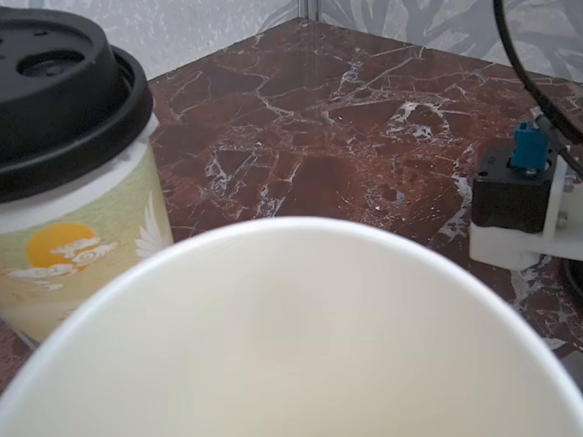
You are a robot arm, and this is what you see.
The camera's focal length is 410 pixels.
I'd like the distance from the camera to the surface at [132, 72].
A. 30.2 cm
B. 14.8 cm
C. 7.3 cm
B

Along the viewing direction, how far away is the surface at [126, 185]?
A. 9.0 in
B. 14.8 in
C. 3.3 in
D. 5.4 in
D

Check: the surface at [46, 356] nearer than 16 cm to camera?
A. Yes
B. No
A

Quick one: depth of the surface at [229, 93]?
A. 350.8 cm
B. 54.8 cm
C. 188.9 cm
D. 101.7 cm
B

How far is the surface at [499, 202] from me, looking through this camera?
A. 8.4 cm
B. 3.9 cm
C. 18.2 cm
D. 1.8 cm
C

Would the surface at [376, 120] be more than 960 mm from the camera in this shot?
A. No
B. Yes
A

